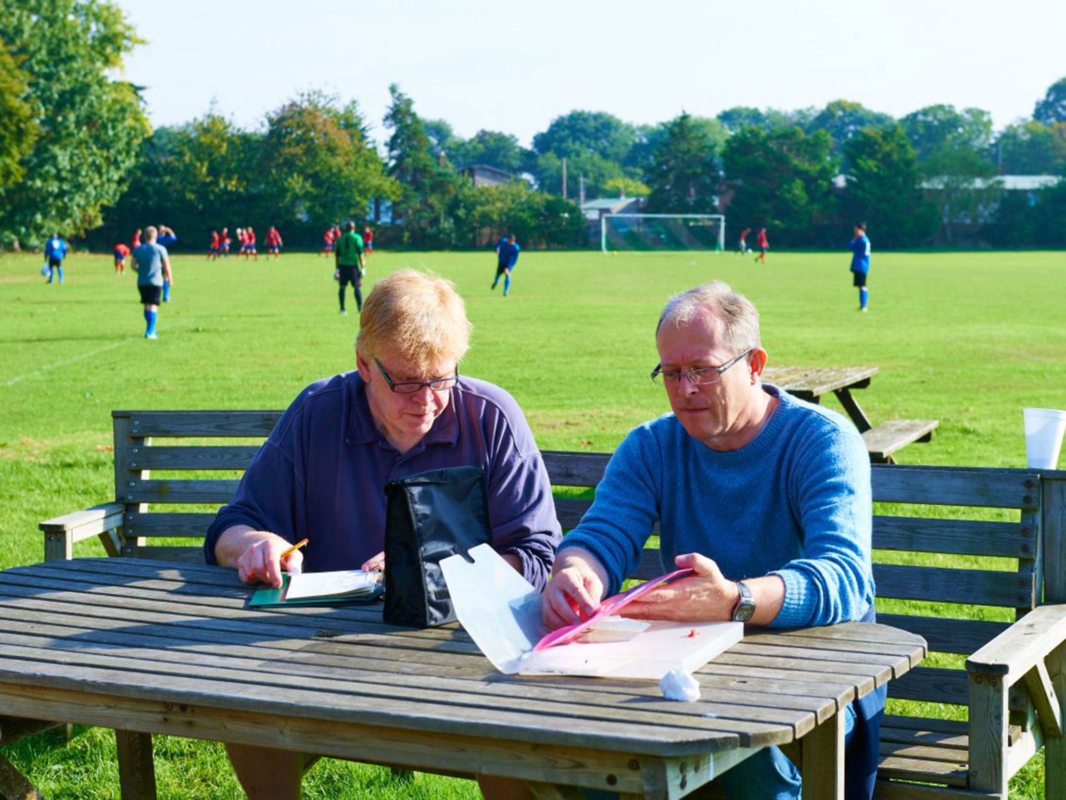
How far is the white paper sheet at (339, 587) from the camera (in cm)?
319.9
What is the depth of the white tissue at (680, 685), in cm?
227.7
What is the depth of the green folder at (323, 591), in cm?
315.4
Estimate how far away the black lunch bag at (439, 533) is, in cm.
290.4
